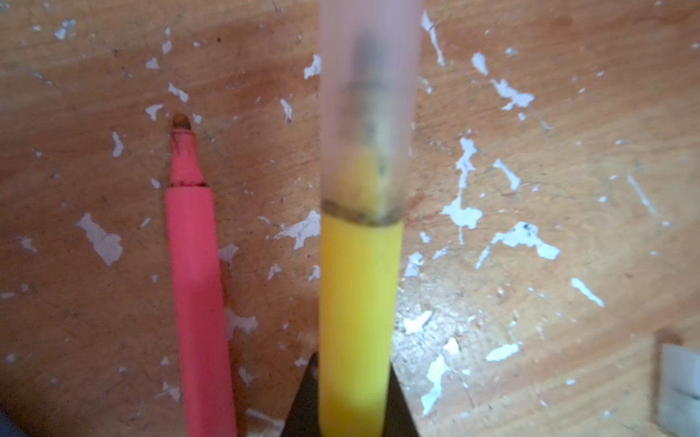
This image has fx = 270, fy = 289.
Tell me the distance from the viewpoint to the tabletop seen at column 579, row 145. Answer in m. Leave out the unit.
0.127
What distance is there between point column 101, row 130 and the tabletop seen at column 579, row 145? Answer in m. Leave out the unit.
0.199
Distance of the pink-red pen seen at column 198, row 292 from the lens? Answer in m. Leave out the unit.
0.094
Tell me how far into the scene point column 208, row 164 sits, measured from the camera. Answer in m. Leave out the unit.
0.104
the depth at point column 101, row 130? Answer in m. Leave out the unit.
0.099
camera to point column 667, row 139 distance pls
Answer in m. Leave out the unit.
0.134
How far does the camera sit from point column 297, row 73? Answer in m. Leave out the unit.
0.109
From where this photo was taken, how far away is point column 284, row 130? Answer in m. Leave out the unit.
0.108
